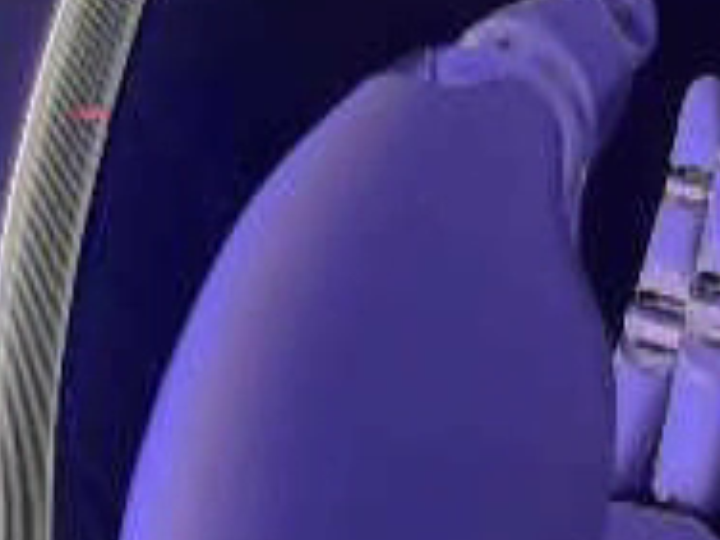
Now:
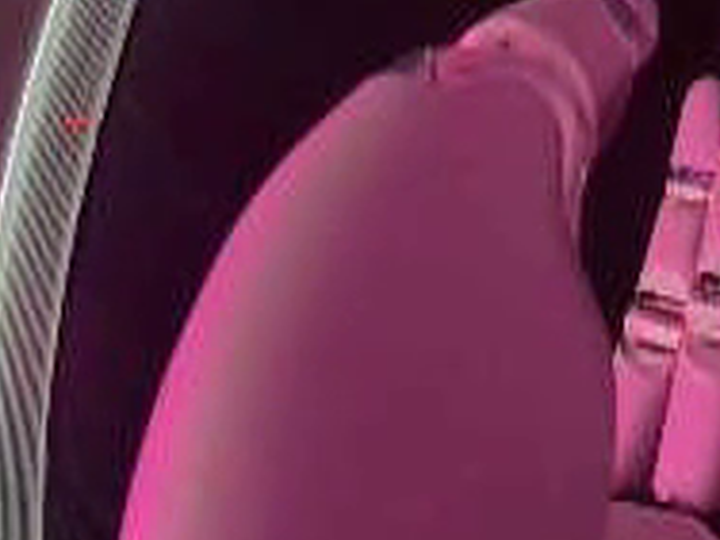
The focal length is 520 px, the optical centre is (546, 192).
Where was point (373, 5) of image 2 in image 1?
[382, 3]
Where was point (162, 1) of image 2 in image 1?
out of view
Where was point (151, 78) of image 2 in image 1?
[160, 72]
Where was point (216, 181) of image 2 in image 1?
[225, 175]
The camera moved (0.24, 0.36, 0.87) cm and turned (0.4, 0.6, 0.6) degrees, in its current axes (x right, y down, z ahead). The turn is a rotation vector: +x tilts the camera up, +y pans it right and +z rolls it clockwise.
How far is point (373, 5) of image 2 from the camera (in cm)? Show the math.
Same point in image 1: (382, 3)
Lens distortion: too large to triangulate
Depth ≈ 86.7 cm
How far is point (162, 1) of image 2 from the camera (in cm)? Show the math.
Same point in image 1: out of view, so can't triangulate
Depth ≈ 110.9 cm
